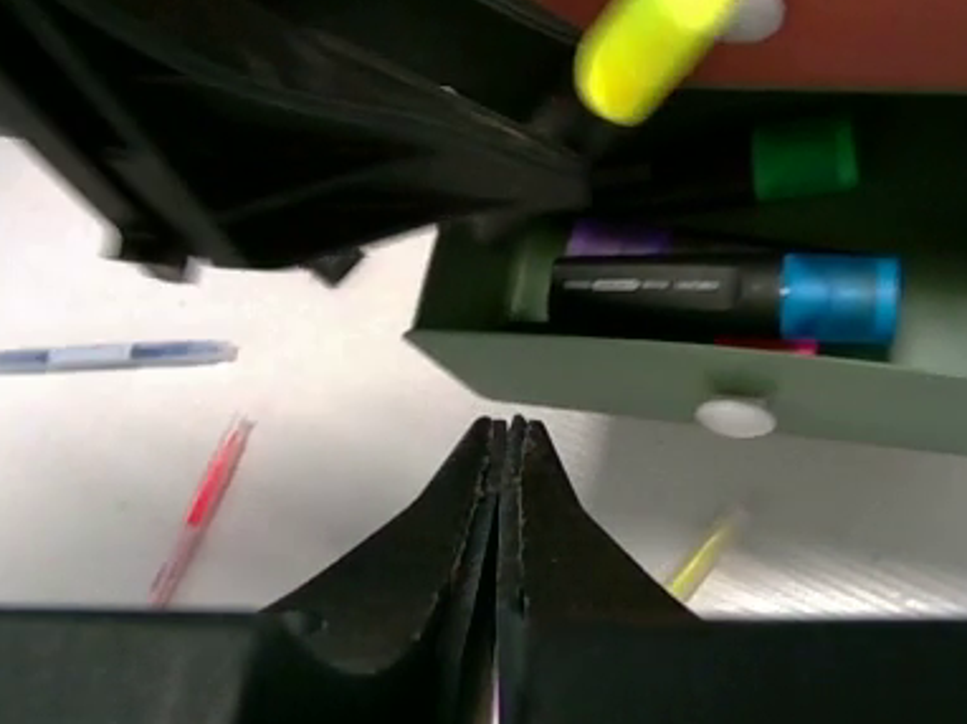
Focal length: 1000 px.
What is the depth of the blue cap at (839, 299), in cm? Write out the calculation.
Actual size ≈ 3.2 cm
Opposite edges: (780, 299), (897, 299)
Apparent size = 897 - 780 = 117 px
Depth = focal length · actual size / apparent size = 1000 · 3.2 / 117 = 27.4 cm
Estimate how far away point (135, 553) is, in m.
0.440
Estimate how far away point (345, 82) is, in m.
0.186
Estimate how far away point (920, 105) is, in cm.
31.5
